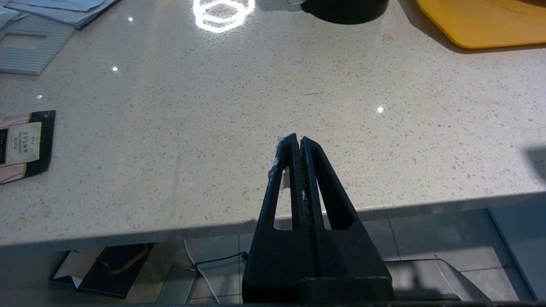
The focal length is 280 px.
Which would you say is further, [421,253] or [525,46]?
[421,253]

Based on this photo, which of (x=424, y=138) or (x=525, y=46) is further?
(x=525, y=46)

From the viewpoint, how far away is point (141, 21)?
423mm

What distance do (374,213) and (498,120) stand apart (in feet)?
0.63

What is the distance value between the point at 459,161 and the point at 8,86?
55.4 cm

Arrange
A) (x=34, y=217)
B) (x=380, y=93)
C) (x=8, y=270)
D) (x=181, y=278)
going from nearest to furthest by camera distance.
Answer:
1. (x=34, y=217)
2. (x=380, y=93)
3. (x=8, y=270)
4. (x=181, y=278)

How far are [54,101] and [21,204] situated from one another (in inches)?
5.45

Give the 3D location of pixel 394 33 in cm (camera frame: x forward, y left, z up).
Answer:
(39.9, -17.6, 18.0)

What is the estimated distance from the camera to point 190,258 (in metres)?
1.06

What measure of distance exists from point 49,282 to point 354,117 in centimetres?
94.4

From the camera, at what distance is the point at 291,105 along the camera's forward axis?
0.33 meters

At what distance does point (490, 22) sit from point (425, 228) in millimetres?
918

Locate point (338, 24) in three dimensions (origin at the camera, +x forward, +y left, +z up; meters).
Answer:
(0.413, -0.098, 0.199)

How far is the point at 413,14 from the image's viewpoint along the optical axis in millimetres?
424

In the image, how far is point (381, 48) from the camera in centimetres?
38.3

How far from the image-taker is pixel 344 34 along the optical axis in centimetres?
40.1

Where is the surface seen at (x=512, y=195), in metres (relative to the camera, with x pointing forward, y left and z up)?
(0.269, -0.236, -0.038)

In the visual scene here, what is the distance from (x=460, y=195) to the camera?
270mm

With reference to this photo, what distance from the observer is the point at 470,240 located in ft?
3.58

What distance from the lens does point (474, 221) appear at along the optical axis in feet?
3.71

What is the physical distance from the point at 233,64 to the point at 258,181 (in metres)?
0.18

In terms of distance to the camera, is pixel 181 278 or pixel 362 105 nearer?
pixel 362 105

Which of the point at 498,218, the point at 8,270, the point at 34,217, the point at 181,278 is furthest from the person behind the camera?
the point at 498,218
